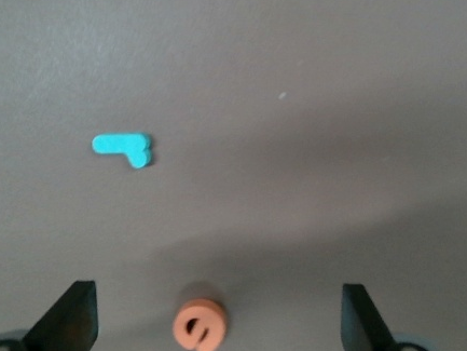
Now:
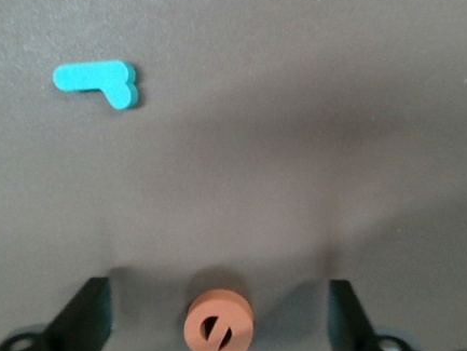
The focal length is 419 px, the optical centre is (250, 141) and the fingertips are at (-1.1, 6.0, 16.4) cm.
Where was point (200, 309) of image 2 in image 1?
[186, 312]
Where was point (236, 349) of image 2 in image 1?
[211, 343]
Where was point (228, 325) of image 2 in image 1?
[205, 326]
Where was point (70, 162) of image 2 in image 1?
[98, 203]
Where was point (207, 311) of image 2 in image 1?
[191, 314]
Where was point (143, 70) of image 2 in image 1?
[156, 139]
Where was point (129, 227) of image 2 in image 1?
[138, 248]
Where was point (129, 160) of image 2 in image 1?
[142, 202]
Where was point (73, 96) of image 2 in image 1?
[105, 158]
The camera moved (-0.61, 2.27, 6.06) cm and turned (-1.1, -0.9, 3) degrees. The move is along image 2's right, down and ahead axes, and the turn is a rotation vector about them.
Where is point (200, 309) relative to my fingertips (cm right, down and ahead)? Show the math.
Same point in image 1: (186, 312)
Lens distortion: small
With the camera's turn undone = (186, 312) rotated by (1.1, 0.9, -3) degrees = (202, 305)
Disparity in y = 305 − 309 = -4 px, too small to triangulate
Depth by eye ≈ 15.2 cm
Right of the camera = (x − centre x) × depth / focal length = (200 − 250) × 15.2 / 419 = -1.8 cm
Down from the camera = (y − centre y) × depth / focal length = (309 − 141) × 15.2 / 419 = 6.1 cm
Offset = (right, down, depth) − fingertips = (-1.8, 6.1, 15.2) − (-1.1, 6.0, 16.4) = (-0.7, 0.1, -1.2) cm
Between the fingers? yes
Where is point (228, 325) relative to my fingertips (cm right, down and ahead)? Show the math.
Same point in image 1: (205, 326)
Lens distortion: small
With the camera's turn undone = (205, 326) rotated by (1.1, 0.9, -3) degrees = (221, 318)
Disparity in x = 221 − 228 = -7 px, too small to triangulate
Depth by eye ≈ 15.2 cm
Right of the camera = (x − centre x) × depth / focal length = (228 − 250) × 15.2 / 419 = -0.8 cm
Down from the camera = (y − centre y) × depth / focal length = (325 − 141) × 15.2 / 419 = 6.7 cm
Offset = (right, down, depth) − fingertips = (-0.8, 6.7, 15.2) − (-1.1, 6.0, 16.4) = (0.3, 0.7, -1.2) cm
Between the fingers? yes
